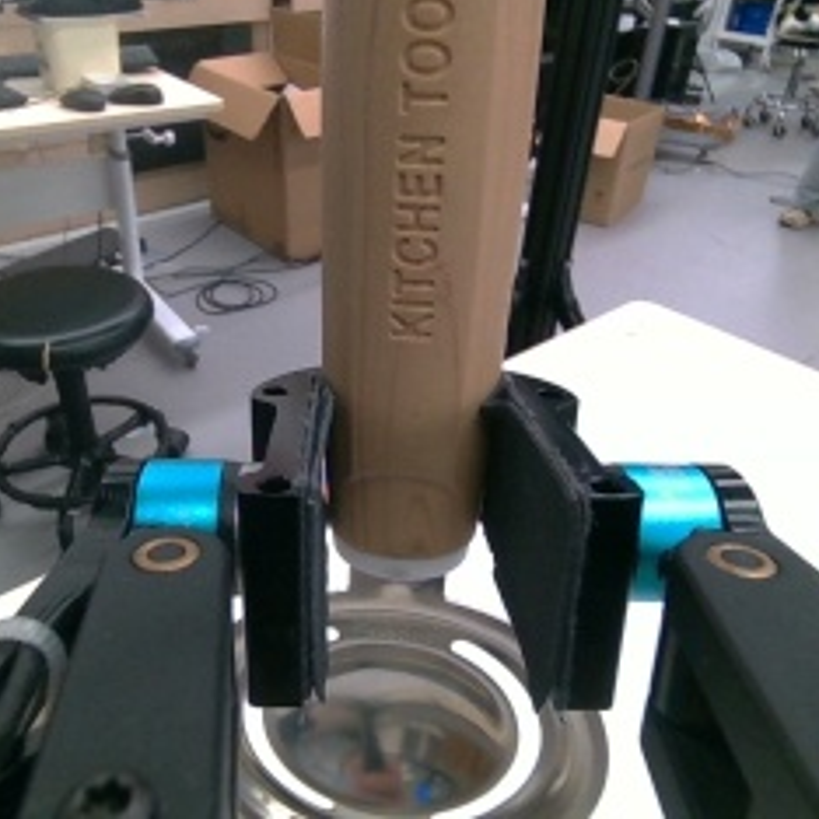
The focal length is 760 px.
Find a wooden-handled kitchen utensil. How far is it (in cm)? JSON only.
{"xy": [428, 257], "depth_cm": 9.0}
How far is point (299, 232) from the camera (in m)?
2.272
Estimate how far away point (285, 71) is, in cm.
238.9
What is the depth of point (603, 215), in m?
2.583
